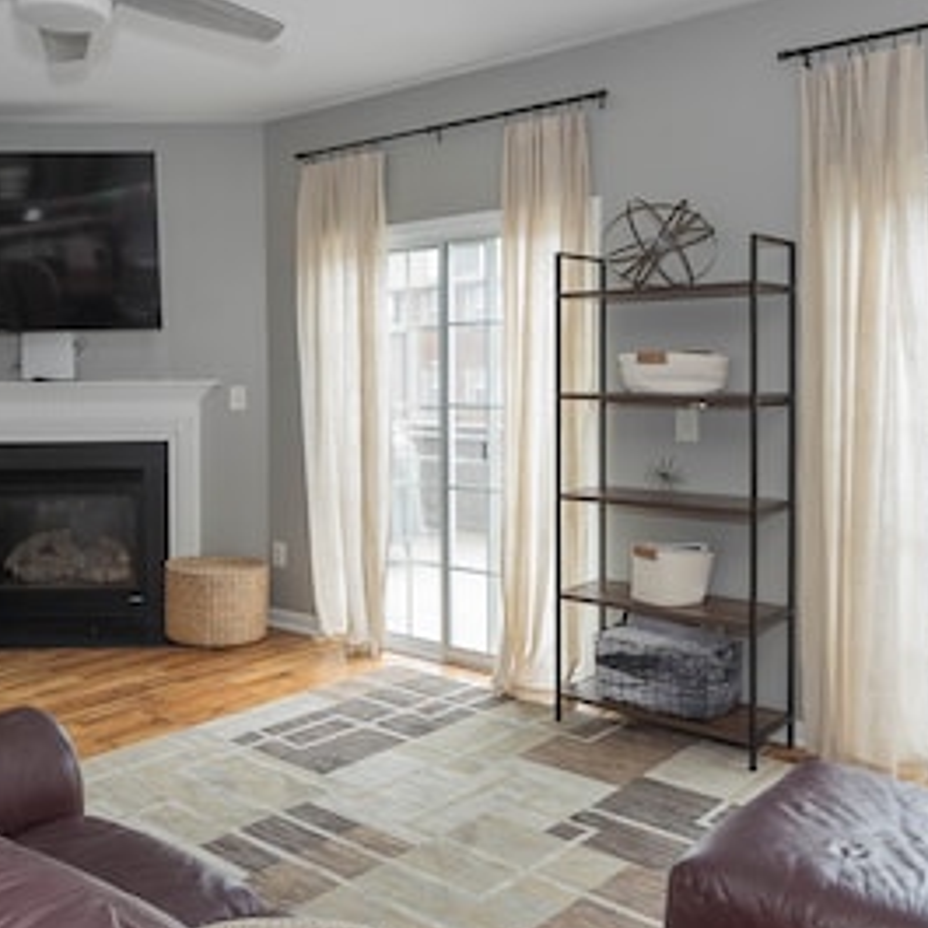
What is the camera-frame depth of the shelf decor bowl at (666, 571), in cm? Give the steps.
Edge pixels: (629, 575), (711, 575)
Real size across the view ~ 30.8 cm
Apparent size = 711 - 629 = 82 px
Focal length ~ 1100 px
Distance = focal length * real size / apparent size = 1100 * 30.8 / 82 = 413.2 cm
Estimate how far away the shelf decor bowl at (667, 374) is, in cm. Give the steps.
Edge pixels: (619, 373), (729, 373)
Real size across the view ~ 40.0 cm
Apparent size = 729 - 619 = 110 px
Distance = focal length * real size / apparent size = 1100 * 40.0 / 110 = 400.0 cm
